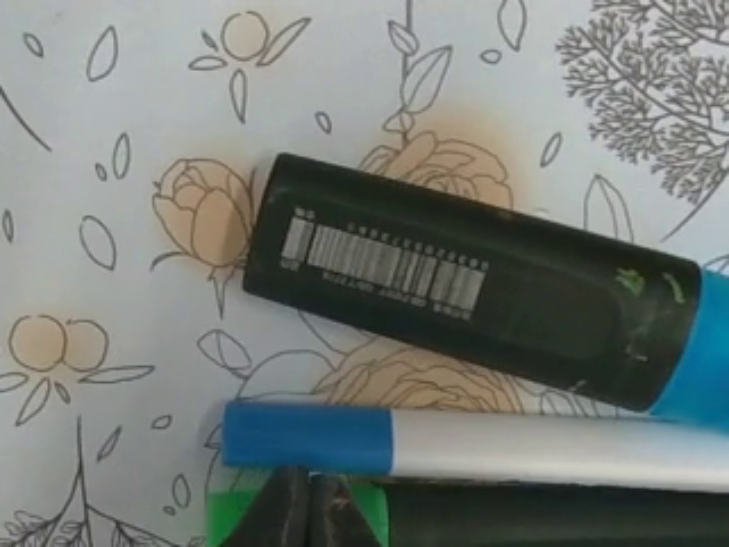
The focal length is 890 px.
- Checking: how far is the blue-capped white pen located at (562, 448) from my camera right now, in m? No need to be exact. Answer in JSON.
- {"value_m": 0.16}
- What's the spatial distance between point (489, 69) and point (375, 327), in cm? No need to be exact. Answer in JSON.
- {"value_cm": 5}
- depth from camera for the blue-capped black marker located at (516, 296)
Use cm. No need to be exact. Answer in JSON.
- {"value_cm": 15}
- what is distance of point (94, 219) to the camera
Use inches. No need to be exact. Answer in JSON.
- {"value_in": 6}
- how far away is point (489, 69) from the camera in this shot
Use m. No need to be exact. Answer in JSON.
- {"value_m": 0.16}
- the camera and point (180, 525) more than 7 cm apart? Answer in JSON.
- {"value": true}
